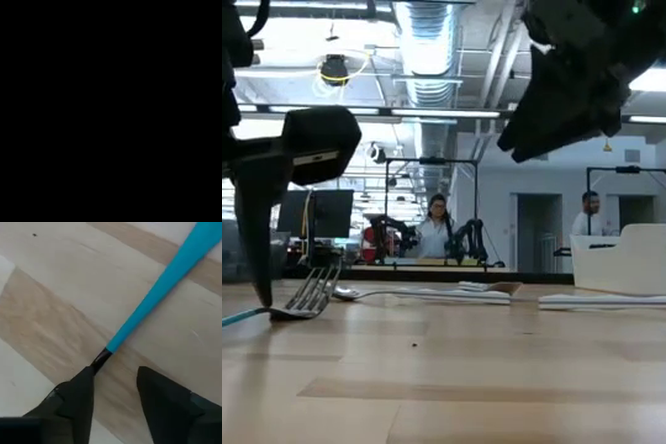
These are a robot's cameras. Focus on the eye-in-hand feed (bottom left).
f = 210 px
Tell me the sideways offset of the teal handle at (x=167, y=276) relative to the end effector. Just about 0.021 m to the right.
